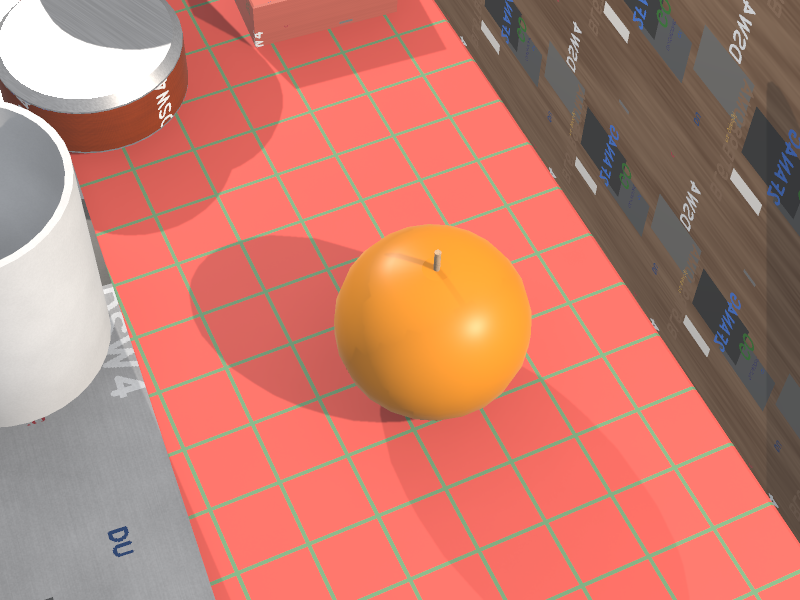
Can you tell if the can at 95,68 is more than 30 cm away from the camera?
Yes

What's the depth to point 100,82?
Around 64.1 cm

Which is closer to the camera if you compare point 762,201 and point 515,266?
Point 515,266

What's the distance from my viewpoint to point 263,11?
Around 68.9 cm

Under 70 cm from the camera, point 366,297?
Yes

